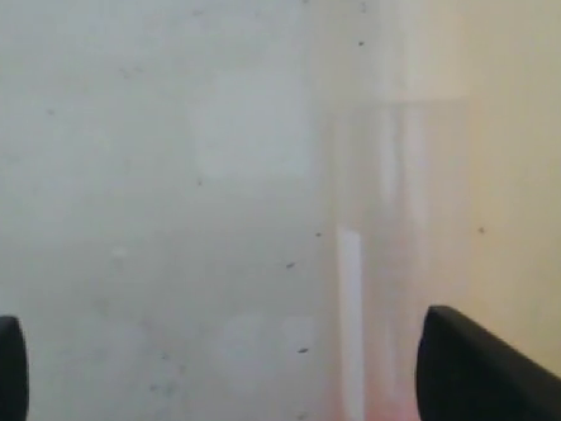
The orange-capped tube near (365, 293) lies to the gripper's right.
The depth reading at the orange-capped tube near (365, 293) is 15.6 cm.
